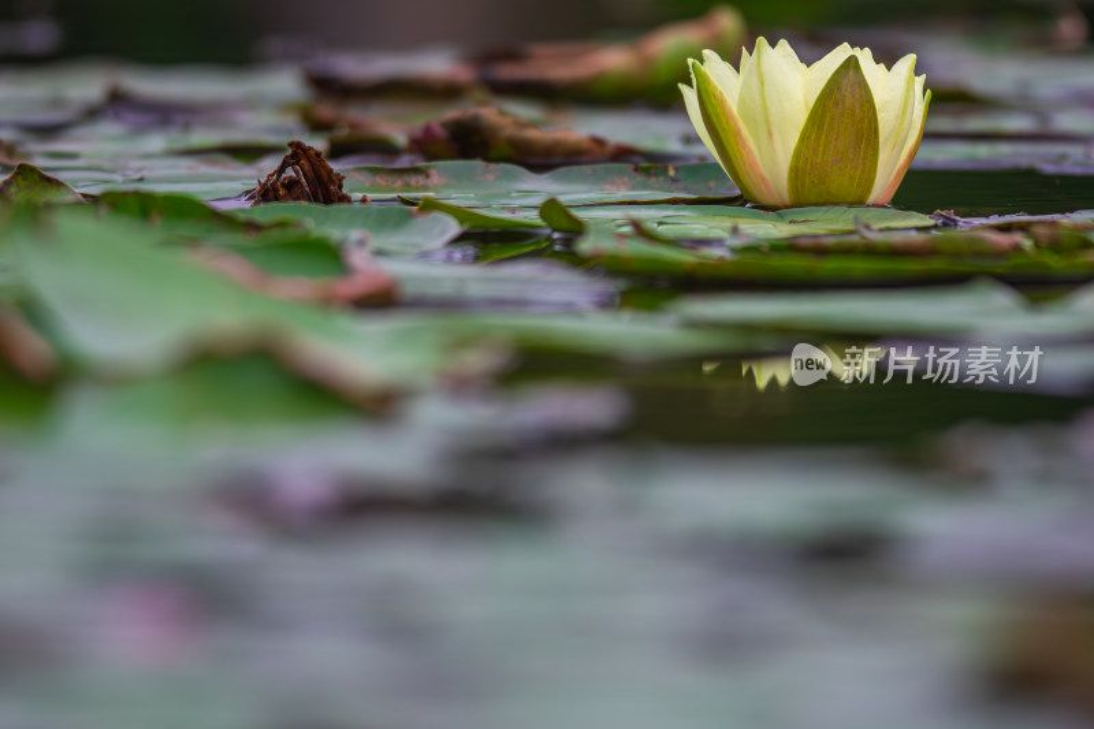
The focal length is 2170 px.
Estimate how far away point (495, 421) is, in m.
0.543
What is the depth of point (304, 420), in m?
0.527
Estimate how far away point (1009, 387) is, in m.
0.577
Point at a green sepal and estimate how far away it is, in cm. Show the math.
Pixel: (837, 142)
Opposite edges: (823, 204), (858, 58)
Size in pixels = √((858 − 823)² + (204 − 58)²) = 150 px
True size ≈ 5.5 cm
Depth = focal length × true size ÷ size in pixels = 2170 × 5.5 ÷ 150 = 79.6 cm
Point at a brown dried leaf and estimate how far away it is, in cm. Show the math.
Pixel: (302, 179)
Opposite edges: (259, 183), (345, 177)
Size in pixels = √((345 − 259)² + (183 − 177)²) = 86 px
True size ≈ 3.1 cm
Depth = focal length × true size ÷ size in pixels = 2170 × 3.1 ÷ 86 = 78.2 cm
